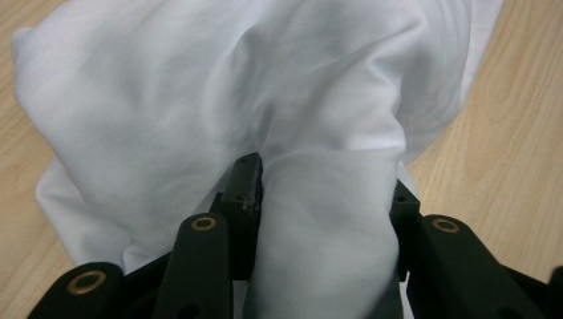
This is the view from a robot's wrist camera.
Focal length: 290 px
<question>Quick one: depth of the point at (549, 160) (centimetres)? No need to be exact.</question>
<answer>15 cm</answer>
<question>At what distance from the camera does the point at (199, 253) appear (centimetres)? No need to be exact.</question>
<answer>6 cm</answer>
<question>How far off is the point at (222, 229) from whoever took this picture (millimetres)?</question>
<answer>70 mm</answer>
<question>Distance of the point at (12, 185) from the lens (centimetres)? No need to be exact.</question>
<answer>13 cm</answer>
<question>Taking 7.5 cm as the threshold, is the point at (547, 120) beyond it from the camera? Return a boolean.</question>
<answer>true</answer>
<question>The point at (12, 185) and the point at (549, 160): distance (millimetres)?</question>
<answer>266 mm</answer>
